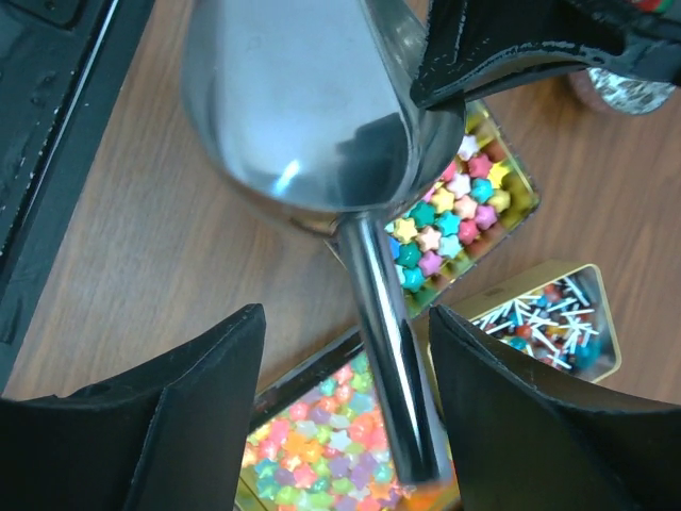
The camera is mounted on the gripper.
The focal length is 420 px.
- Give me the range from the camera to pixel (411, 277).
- Its depth is about 381 millimetres.
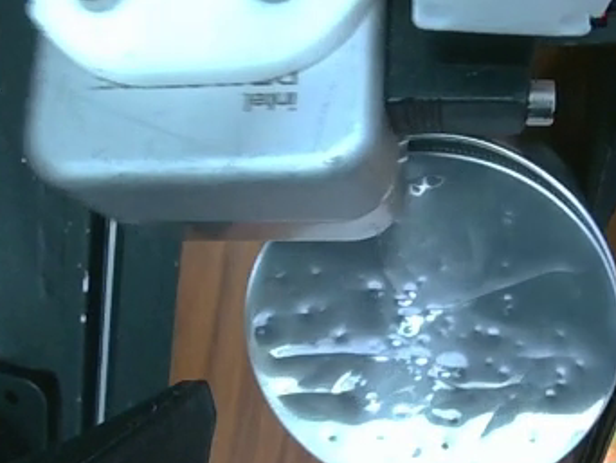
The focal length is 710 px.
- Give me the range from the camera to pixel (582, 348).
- Its depth is about 145 millimetres.
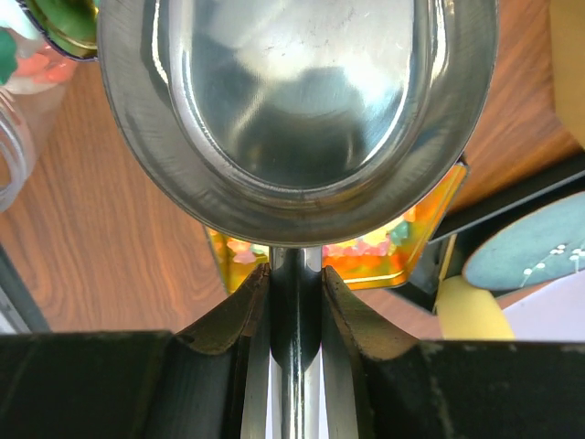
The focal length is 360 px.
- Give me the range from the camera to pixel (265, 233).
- Its depth is about 112 millimetres.
